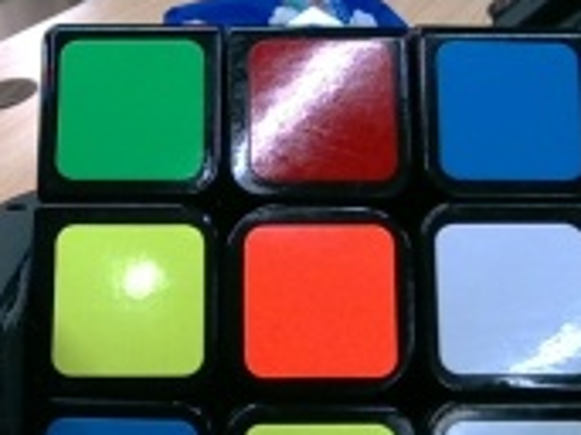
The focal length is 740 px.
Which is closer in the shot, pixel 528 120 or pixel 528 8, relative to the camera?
pixel 528 120

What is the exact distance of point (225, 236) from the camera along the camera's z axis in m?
0.080

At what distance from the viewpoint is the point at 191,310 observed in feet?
0.251

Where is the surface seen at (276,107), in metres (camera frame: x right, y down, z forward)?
(-0.002, -0.012, 0.081)

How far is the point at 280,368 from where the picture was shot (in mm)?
76

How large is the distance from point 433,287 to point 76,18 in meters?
0.541

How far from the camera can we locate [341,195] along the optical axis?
8.0 centimetres

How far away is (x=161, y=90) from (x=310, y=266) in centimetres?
2.5

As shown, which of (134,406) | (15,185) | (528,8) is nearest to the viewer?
(134,406)

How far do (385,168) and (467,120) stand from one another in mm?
10

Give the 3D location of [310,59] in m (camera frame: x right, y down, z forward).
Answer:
(0.002, -0.017, 0.082)

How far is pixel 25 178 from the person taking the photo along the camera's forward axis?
1.207ft

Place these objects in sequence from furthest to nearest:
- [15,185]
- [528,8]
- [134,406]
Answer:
[15,185] > [528,8] > [134,406]

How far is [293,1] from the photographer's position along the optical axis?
41.7 cm

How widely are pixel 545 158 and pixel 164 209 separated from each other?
41 mm

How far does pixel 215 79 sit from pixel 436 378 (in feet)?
0.129

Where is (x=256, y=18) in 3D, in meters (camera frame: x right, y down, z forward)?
(-0.020, -0.113, 0.422)

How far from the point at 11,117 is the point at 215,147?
38.7 cm

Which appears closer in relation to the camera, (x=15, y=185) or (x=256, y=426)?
(x=256, y=426)

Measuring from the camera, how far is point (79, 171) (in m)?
0.078

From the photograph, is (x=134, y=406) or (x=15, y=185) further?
(x=15, y=185)

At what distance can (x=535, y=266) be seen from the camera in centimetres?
8.0

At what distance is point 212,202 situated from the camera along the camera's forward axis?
80 millimetres
